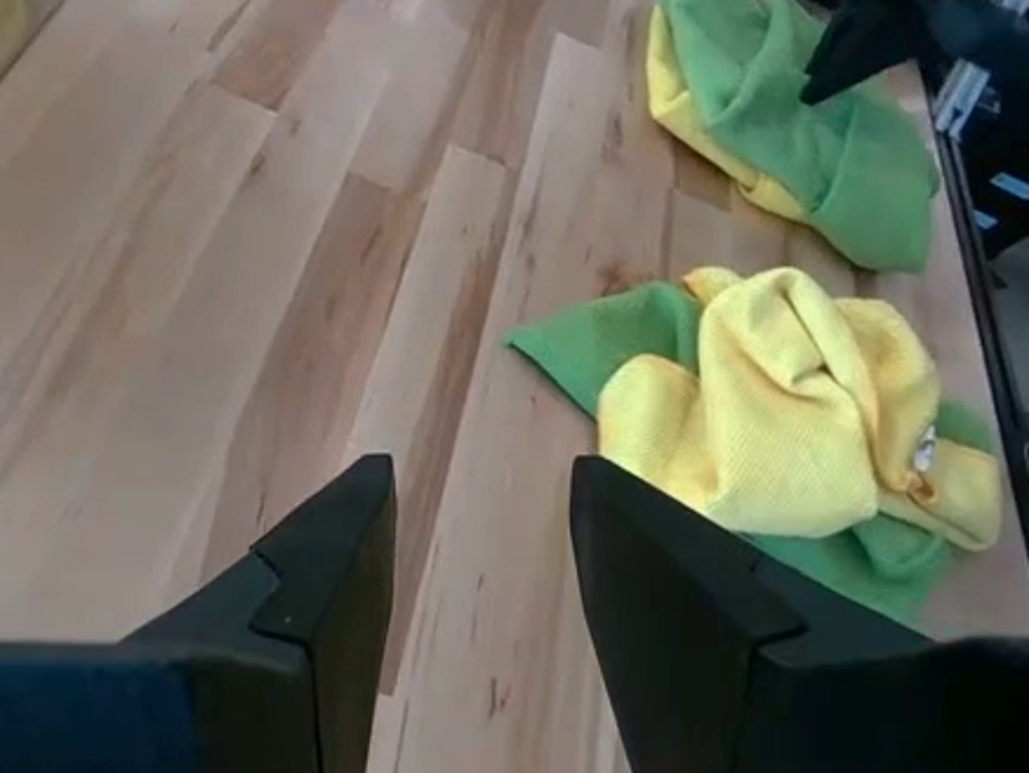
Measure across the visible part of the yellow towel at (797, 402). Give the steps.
Actual size ≈ 15.1 cm
Edges: (604, 389), (933, 412)
Size in pixels = √((933 − 604)² + (412 − 389)²) = 330 px
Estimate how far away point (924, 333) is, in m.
0.469
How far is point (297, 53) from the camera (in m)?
0.421
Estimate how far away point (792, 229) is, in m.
0.480
